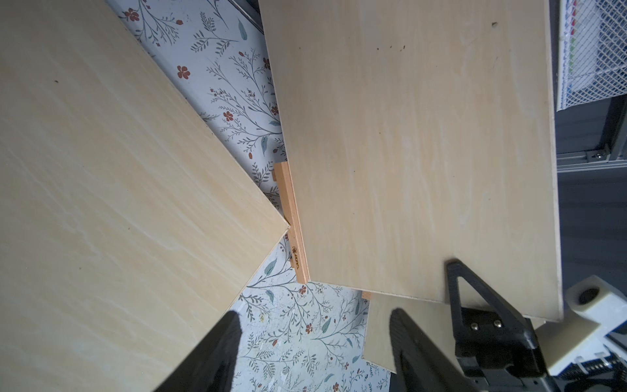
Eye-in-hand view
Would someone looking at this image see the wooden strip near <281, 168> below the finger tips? no
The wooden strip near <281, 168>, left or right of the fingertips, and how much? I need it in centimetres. left: 5 cm
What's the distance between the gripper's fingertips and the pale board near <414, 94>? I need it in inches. 9 in
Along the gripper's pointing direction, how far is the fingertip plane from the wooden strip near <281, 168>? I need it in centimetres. 25 cm
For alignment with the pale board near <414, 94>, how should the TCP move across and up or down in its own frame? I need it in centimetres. right: 10 cm, then up: 7 cm
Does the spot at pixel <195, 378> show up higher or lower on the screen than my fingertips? lower
